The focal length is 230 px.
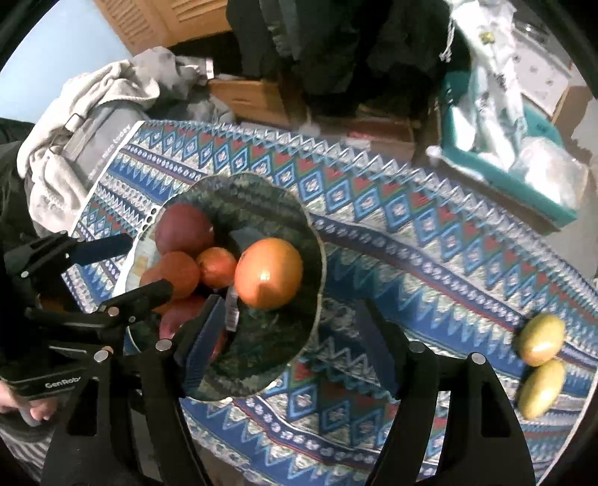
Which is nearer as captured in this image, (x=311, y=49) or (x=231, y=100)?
(x=311, y=49)

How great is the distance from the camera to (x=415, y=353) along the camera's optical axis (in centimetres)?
6.8

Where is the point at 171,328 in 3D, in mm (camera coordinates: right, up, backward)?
(-108, -80, -181)

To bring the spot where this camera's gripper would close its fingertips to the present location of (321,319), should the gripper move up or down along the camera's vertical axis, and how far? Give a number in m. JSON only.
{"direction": "down", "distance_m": 0.036}

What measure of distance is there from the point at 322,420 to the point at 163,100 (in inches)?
33.37

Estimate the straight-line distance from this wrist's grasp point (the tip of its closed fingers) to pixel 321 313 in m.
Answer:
0.089

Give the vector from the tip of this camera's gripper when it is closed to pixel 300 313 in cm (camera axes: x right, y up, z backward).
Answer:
(1.0, -3.3, -9.0)

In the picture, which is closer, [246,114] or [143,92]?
[143,92]

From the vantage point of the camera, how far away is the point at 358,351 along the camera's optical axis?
182 millimetres

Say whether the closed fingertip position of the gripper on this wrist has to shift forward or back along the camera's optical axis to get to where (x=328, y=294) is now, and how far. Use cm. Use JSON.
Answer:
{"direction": "forward", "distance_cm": 8.5}

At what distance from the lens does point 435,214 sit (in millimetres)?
208

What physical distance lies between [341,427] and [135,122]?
67.8 cm

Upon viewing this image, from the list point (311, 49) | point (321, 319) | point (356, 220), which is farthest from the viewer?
point (311, 49)

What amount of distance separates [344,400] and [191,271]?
186mm

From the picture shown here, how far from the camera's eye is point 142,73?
15.71 inches

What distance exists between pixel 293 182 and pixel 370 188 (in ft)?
0.302

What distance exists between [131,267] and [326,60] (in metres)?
0.476

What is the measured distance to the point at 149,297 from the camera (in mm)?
121

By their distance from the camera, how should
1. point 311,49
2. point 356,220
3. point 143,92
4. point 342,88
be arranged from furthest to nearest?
point 143,92, point 342,88, point 311,49, point 356,220

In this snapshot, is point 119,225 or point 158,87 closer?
point 119,225

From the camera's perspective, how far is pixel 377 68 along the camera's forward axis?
360 mm

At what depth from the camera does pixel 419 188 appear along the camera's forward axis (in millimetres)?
217

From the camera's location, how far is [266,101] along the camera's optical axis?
662 mm

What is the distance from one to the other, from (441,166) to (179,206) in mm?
396

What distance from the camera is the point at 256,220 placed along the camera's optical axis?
0.892 ft

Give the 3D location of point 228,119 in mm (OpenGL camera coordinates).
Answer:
(-234, 473, -784)

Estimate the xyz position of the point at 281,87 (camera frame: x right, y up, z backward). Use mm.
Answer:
(-22, 470, -589)
